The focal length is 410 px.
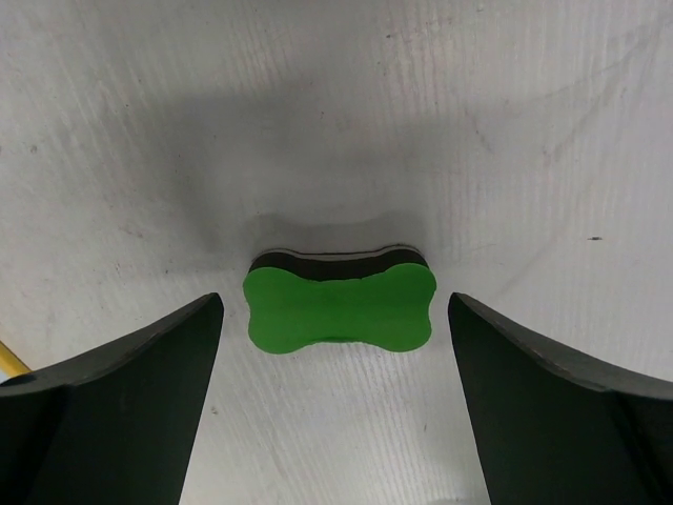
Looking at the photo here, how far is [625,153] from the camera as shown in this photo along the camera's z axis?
0.151 metres

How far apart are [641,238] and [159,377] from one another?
182mm

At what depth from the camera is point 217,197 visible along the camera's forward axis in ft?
0.507

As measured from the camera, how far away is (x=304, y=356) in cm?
18.9

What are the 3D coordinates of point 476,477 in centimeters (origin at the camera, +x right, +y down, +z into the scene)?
(7.5, 12.6, 23.5)

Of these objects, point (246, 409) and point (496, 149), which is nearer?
point (496, 149)

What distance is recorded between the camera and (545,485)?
85 millimetres

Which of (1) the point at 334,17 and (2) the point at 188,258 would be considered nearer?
(1) the point at 334,17

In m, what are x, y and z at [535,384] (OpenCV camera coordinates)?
(0.040, 0.027, 0.088)

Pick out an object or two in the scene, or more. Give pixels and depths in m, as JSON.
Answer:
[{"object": "green bone-shaped eraser", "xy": [339, 305], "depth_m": 0.152}]

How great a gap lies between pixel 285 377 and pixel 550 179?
14.1cm

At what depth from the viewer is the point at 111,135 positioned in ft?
0.470

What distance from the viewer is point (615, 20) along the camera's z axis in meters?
0.132

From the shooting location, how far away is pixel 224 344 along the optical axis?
0.608 feet

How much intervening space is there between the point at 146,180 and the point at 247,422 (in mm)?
129

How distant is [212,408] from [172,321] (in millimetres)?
107

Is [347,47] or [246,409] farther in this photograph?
[246,409]

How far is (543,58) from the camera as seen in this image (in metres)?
0.136
